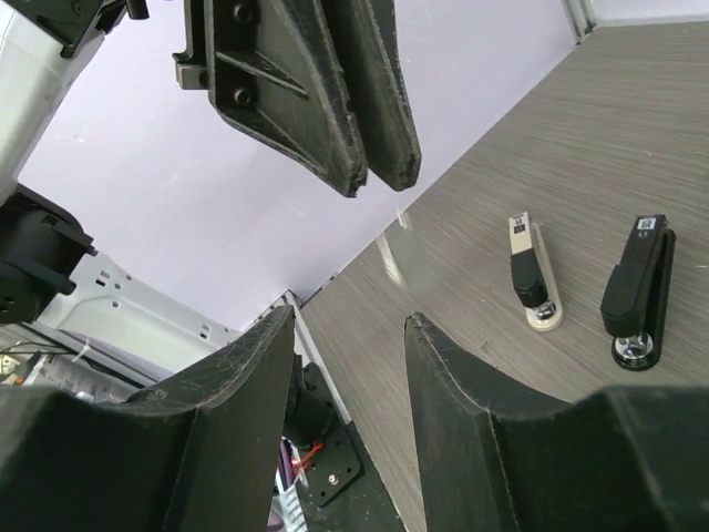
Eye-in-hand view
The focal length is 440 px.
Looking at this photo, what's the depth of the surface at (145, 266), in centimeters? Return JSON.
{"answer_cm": 70.9}
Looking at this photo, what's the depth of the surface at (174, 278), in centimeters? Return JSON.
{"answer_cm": 73.6}
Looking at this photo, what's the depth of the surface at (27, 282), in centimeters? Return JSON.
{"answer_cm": 32.7}
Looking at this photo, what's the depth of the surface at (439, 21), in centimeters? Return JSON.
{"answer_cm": 69.2}
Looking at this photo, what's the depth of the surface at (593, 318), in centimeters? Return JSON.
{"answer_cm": 42.3}
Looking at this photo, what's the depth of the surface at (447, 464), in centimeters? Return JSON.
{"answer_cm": 7.9}
